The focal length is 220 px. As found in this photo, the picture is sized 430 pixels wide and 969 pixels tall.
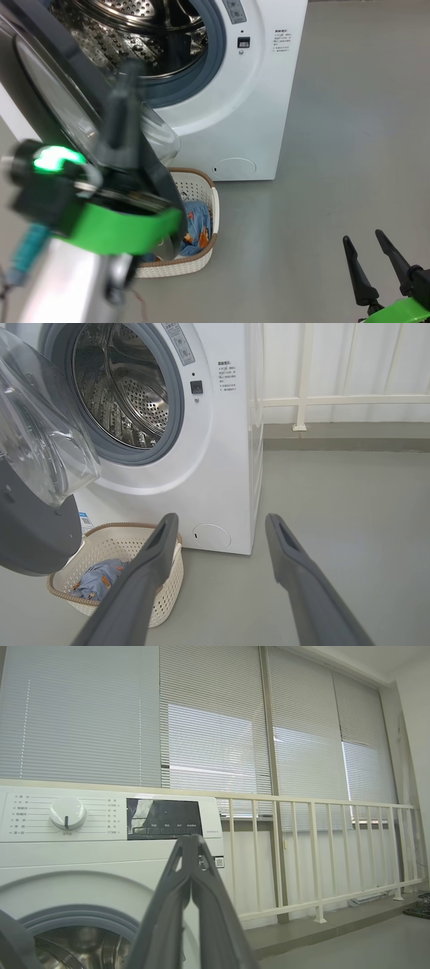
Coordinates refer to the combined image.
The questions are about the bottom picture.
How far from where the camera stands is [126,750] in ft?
3.912

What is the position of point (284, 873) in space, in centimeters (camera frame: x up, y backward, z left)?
(-46.4, -157.0, -47.8)

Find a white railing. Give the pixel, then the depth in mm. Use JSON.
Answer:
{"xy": [314, 857], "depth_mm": 1579}

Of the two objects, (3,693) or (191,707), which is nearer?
(3,693)

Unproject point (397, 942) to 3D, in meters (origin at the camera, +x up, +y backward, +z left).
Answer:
(-0.787, -1.312, -1.061)

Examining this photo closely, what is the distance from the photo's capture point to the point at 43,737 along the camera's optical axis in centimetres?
100.1

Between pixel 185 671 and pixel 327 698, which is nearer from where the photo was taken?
pixel 185 671

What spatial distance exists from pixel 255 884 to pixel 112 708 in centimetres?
140.3

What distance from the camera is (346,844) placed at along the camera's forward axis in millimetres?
1748

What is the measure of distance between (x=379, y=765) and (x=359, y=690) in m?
0.898

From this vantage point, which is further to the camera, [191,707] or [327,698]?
[327,698]

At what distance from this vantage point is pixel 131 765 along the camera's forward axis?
46.96 inches

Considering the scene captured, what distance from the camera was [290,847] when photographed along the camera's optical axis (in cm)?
160.5

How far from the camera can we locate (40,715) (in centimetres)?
100.4

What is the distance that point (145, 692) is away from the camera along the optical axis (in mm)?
1301

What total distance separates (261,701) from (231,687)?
0.283 m

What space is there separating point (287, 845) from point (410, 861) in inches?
53.29

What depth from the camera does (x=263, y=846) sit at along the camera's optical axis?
156.0 cm
